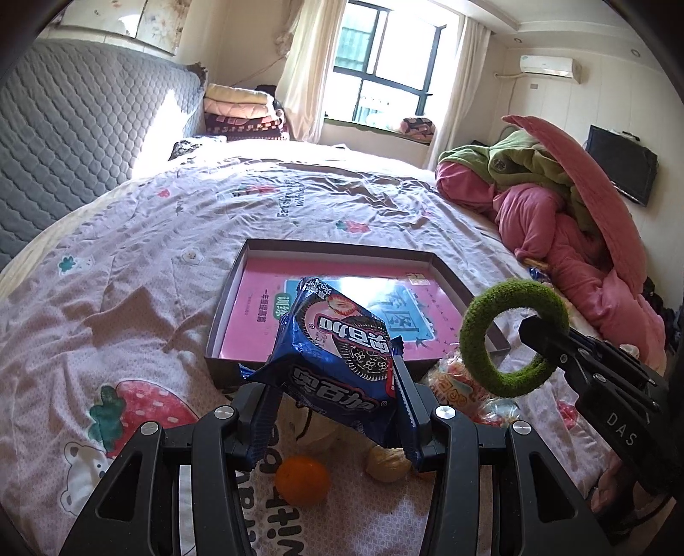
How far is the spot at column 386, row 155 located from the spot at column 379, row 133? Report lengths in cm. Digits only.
28.0

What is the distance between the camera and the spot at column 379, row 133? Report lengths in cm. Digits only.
254.5

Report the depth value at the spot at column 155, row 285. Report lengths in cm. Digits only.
26.3

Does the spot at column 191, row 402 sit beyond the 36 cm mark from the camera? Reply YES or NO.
NO.

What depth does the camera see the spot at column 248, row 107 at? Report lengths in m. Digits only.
1.432

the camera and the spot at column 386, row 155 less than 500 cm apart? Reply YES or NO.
YES.

